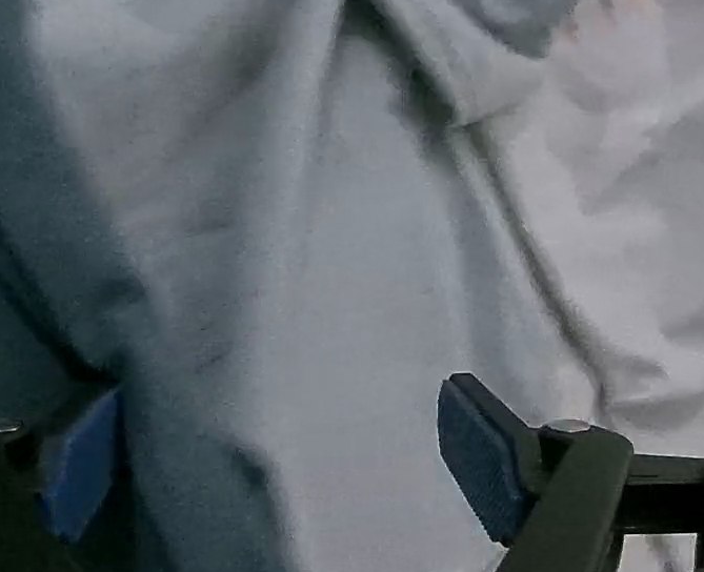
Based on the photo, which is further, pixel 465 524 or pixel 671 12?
pixel 671 12

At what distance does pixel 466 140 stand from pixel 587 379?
0.153 m

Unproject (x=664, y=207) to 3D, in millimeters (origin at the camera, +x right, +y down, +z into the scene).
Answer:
(224, -51, 531)

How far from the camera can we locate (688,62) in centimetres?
55.0

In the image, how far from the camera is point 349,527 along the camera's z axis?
223 millimetres

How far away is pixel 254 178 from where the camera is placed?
20.8cm

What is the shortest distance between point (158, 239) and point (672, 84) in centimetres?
47.2

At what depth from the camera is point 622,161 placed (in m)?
0.513

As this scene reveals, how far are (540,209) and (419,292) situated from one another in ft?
0.489

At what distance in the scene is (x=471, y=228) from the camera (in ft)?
1.091

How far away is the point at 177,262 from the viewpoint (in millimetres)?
195

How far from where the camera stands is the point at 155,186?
0.197 meters

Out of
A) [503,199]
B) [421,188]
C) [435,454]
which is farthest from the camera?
[503,199]

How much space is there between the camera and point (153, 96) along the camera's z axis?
19.7 cm

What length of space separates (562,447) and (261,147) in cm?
14.0

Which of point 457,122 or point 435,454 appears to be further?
point 457,122

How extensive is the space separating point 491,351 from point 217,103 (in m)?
0.159

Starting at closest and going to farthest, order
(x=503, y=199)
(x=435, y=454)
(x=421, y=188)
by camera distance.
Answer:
(x=435, y=454), (x=421, y=188), (x=503, y=199)

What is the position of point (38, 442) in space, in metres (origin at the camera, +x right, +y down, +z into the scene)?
(-0.040, 0.021, 0.094)

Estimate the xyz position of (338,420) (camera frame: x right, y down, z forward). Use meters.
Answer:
(-0.004, 0.040, 0.234)

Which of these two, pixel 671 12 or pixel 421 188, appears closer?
pixel 421 188

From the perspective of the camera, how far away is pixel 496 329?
0.323 metres
